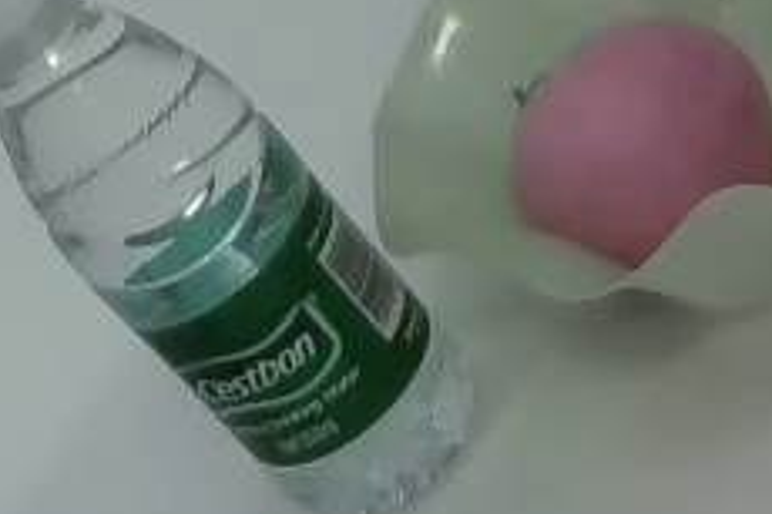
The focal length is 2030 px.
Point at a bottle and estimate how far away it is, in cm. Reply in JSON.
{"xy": [172, 193], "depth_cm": 47.0}
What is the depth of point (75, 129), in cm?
46.7
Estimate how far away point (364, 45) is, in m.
0.726
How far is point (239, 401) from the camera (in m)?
0.498
